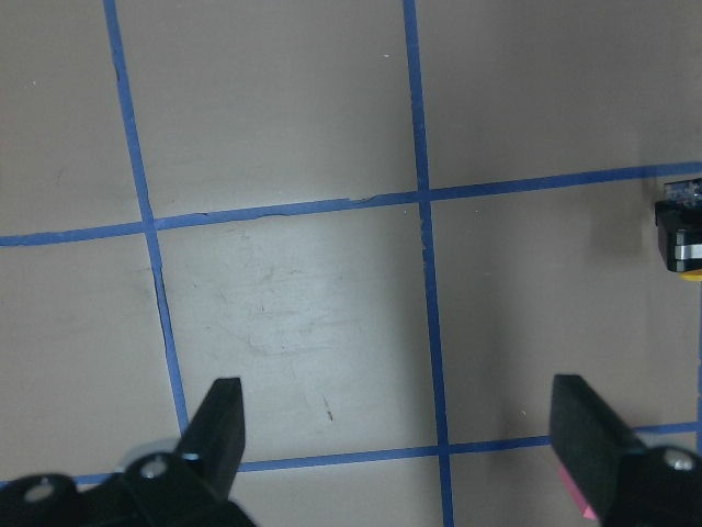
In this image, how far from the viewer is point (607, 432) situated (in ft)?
0.366

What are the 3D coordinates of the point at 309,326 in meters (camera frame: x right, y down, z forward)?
(-0.045, 0.058, 0.460)

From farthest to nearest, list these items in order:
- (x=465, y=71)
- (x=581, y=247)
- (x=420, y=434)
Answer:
(x=420, y=434) > (x=581, y=247) > (x=465, y=71)

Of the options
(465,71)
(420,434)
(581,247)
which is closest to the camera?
(465,71)

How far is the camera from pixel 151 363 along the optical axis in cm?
46.9

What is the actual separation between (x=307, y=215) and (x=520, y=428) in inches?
10.89

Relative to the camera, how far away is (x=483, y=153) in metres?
0.427

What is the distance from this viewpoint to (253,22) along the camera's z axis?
410mm

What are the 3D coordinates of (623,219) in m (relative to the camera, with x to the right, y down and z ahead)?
(0.224, -0.036, 0.436)

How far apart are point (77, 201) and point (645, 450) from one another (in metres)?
0.460

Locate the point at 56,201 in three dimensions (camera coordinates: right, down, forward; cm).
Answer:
(-26.1, -5.2, 44.0)

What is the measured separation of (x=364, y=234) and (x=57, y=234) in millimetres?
267

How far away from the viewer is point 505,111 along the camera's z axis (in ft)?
1.380

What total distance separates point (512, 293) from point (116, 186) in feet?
1.162

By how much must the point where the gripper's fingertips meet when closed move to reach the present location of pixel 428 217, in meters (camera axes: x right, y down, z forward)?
(0.047, -0.076, 0.280)

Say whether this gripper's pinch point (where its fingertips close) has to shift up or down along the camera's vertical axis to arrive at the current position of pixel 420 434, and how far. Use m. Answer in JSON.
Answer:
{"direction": "down", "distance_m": 0.122}

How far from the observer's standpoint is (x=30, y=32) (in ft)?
1.357

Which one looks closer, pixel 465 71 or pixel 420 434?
pixel 465 71

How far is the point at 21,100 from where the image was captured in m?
0.424

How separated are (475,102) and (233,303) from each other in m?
0.269

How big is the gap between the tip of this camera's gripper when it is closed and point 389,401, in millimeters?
326

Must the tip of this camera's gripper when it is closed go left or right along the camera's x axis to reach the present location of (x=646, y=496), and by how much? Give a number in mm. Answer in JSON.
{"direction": "right", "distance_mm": 36}

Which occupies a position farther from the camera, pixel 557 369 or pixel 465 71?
pixel 557 369

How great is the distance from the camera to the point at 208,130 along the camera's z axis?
427 mm

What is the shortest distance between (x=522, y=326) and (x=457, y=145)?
0.556 feet

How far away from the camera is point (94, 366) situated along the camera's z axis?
1.541ft
